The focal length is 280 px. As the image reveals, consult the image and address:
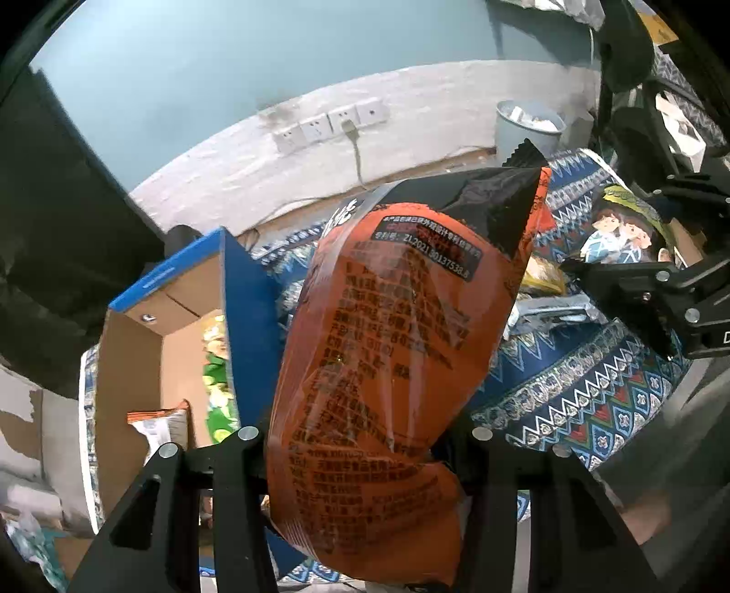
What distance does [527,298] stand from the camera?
259 millimetres

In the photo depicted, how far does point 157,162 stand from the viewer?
572 mm

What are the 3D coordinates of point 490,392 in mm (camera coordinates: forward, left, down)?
(241, -122, 82)

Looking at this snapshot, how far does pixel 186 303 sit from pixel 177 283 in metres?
0.04

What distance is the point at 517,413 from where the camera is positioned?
0.22 m

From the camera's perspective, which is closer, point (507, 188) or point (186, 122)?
point (507, 188)

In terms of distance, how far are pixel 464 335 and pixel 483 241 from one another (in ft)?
0.08

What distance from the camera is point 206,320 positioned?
1.130 ft

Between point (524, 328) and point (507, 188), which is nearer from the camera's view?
point (507, 188)

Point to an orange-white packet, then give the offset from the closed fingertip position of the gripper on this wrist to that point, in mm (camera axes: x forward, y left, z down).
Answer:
[159, 424], offset (103, 230, 97)

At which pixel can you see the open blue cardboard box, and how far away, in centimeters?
(246, 291), 24.8 centimeters

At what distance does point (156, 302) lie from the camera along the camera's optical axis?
295mm

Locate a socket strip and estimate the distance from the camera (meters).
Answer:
(333,124), 0.693 meters

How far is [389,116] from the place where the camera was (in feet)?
2.35

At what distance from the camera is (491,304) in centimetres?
6.3

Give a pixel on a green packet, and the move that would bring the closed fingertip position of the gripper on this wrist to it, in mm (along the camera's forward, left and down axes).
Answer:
[219, 392], offset (63, 113, 33)

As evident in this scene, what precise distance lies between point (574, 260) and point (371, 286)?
0.368 feet

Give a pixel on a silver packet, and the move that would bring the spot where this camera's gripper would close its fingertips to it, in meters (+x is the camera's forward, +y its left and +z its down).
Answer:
(546, 310), offset (0.114, -0.190, -0.031)

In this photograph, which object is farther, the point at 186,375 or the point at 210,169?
the point at 210,169

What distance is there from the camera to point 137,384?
0.27 m

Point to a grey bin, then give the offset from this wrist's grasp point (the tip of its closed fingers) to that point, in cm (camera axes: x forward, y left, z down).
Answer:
[529,126], offset (47.6, -50.7, -58.4)

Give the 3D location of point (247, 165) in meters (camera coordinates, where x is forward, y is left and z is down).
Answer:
(0.717, 0.351, -0.430)

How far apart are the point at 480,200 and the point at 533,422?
23.9cm
